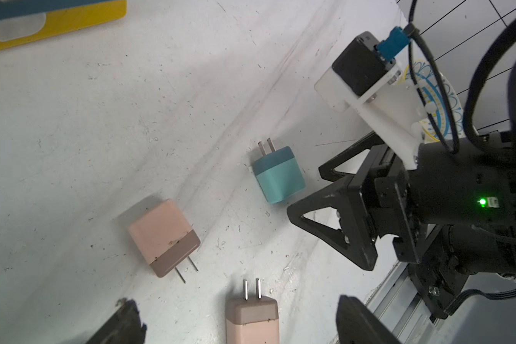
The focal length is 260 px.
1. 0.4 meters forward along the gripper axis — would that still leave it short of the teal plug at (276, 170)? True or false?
false
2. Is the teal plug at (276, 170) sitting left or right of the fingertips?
right
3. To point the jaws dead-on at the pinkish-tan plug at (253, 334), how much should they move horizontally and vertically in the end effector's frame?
right by 1.7 centimeters, then down by 12.2 centimeters
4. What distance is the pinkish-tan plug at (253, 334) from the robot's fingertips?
13.9 centimeters
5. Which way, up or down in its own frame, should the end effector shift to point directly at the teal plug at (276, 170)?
down
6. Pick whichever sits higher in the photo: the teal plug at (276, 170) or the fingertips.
the teal plug at (276, 170)
